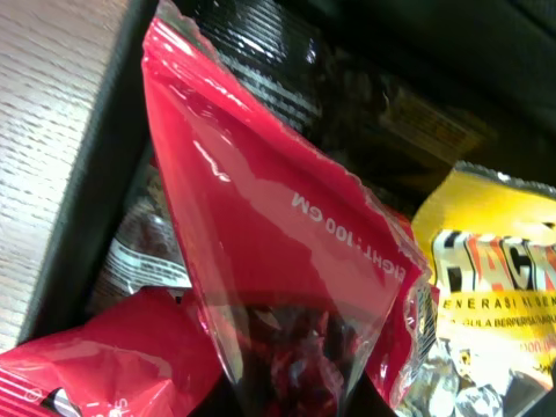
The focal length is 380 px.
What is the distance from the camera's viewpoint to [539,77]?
10.5 centimetres

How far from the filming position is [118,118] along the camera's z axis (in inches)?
5.85

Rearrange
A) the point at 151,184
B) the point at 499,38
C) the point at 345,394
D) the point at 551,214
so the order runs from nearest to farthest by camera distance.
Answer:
the point at 345,394
the point at 499,38
the point at 551,214
the point at 151,184

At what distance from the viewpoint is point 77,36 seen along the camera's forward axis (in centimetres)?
13.7

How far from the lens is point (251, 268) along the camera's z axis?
75 millimetres

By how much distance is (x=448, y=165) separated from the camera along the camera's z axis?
6.34 inches

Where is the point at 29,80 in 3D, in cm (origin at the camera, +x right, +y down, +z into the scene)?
(-9.2, -4.8, 14.2)

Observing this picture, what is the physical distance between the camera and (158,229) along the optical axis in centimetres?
15.3

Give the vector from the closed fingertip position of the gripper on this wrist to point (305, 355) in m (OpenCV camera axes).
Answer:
(0.003, -0.005, -0.021)

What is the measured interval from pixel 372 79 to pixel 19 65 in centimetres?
13.2

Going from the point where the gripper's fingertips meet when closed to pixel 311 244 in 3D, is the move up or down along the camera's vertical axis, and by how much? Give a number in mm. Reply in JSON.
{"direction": "up", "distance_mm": 26}

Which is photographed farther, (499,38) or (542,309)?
(542,309)

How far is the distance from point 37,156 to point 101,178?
2.6cm

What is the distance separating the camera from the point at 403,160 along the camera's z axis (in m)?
0.159

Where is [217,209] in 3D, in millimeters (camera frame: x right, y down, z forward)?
(-12, 0, 75)

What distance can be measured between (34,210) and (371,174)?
0.474 ft

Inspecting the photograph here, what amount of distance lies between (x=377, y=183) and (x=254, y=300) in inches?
4.08

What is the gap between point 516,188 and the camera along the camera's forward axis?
0.112 meters

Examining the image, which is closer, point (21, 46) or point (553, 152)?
point (21, 46)

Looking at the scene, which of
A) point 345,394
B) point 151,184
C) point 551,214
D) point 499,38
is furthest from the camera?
point 151,184

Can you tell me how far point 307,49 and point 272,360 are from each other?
0.111m

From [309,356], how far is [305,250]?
0.068 feet

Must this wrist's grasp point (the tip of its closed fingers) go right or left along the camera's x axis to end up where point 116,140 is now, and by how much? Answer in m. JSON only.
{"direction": "left", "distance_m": 0.067}

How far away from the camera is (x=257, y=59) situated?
0.457ft

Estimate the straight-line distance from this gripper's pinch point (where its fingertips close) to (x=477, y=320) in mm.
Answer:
78

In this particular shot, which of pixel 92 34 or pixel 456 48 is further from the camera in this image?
pixel 92 34

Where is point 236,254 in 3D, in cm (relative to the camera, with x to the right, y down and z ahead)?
(-0.8, 0.9, 7.5)
